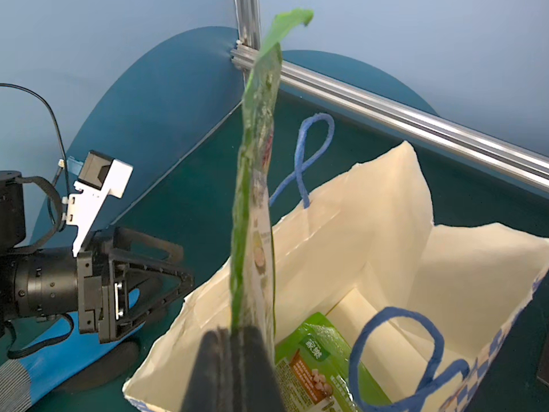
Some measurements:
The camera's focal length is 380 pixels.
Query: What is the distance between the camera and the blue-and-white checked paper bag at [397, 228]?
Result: 36.6 centimeters
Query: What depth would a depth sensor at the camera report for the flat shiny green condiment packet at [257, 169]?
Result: 11.4 centimeters
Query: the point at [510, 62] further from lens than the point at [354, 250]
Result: Yes
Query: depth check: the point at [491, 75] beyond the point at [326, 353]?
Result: Yes
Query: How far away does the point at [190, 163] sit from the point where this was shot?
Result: 72.1 centimeters
